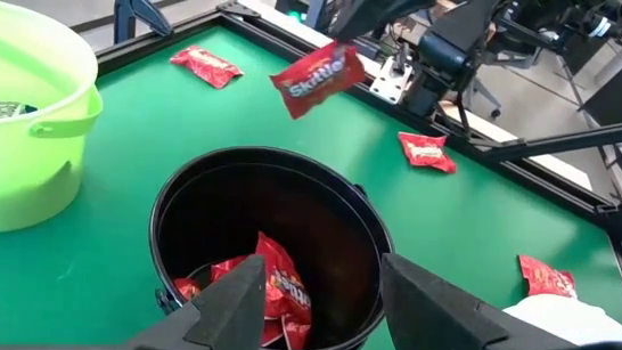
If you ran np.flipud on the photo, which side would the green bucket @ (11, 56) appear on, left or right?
Left
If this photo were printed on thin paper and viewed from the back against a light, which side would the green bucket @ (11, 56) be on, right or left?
Right
